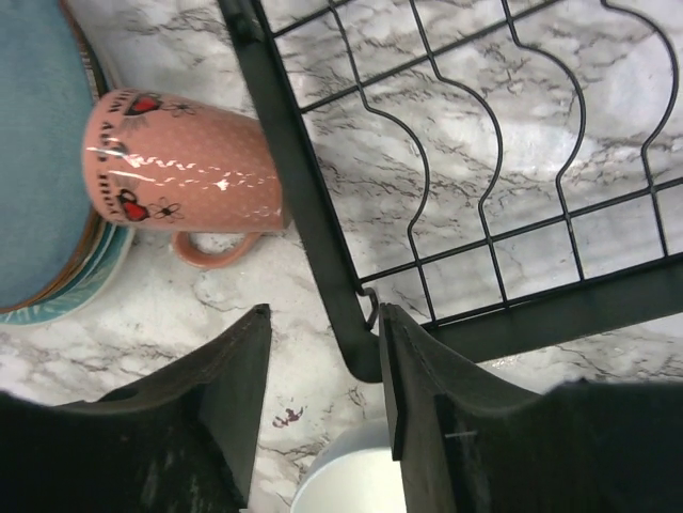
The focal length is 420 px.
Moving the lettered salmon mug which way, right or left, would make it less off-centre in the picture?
right
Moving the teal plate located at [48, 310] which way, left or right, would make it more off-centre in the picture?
left
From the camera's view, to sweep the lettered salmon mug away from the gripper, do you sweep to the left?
yes
